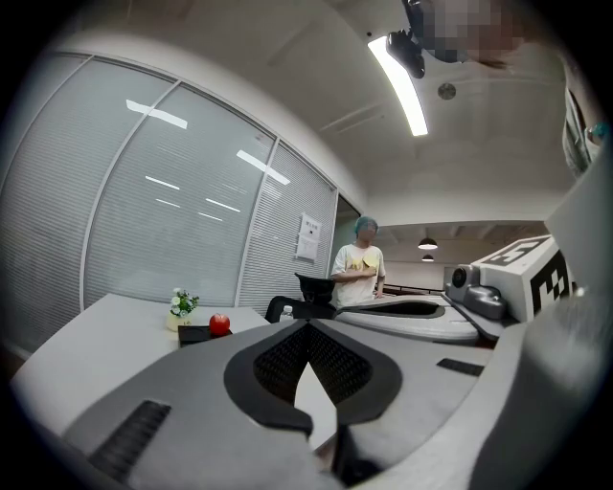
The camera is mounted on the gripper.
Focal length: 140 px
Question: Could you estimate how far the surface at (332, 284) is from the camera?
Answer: 116 cm.

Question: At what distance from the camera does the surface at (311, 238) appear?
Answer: 171 cm.

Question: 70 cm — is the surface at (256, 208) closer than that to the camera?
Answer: No.

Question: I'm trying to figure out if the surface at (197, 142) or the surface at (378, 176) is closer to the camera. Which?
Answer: The surface at (197, 142).

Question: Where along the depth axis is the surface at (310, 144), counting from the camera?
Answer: 175 cm.

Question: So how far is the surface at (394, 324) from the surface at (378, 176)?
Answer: 368 cm.

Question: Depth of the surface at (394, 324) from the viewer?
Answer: 8 cm.

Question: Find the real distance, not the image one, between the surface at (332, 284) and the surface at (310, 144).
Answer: 181 cm.

